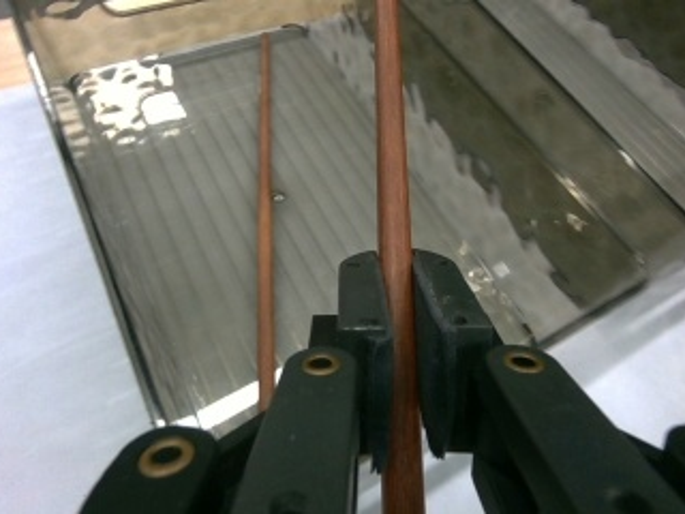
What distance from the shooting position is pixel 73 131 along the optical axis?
250 millimetres

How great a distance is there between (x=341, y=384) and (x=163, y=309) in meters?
0.161

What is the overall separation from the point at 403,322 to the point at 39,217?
207 mm

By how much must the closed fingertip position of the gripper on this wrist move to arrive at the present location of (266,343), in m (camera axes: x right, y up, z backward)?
(-0.045, -0.030, -0.088)

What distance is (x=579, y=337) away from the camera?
0.719ft

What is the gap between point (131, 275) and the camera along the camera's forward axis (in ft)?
0.701

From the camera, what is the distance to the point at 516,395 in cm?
6.2

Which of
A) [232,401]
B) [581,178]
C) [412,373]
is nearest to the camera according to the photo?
[412,373]

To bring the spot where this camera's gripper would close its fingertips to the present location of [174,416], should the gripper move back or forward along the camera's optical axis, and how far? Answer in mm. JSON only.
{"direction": "forward", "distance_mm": 71}

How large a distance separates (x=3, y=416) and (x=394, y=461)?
0.172m

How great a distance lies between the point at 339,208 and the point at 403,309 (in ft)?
0.492

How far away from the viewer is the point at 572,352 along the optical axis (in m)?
0.215

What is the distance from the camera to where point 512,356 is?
0.071m

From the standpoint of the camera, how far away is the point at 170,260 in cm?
21.9

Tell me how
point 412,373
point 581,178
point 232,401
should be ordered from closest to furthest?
point 412,373
point 232,401
point 581,178

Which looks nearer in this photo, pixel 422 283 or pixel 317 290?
pixel 422 283

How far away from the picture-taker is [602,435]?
0.053 metres

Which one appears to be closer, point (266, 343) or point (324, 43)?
point (266, 343)

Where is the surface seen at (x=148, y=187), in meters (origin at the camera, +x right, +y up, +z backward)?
(-0.098, 0.035, -0.238)

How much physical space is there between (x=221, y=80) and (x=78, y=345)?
0.171 meters

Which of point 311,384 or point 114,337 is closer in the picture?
point 311,384

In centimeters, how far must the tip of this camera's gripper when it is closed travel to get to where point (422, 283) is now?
2.0

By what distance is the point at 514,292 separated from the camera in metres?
0.226

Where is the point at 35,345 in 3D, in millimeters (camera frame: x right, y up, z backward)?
(-128, -37, -195)

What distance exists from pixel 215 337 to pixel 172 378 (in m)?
0.023

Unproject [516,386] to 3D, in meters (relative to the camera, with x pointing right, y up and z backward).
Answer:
(0.024, -0.018, -0.064)

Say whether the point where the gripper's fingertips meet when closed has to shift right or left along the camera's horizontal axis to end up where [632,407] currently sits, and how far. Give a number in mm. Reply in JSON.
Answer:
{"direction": "right", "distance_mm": 118}
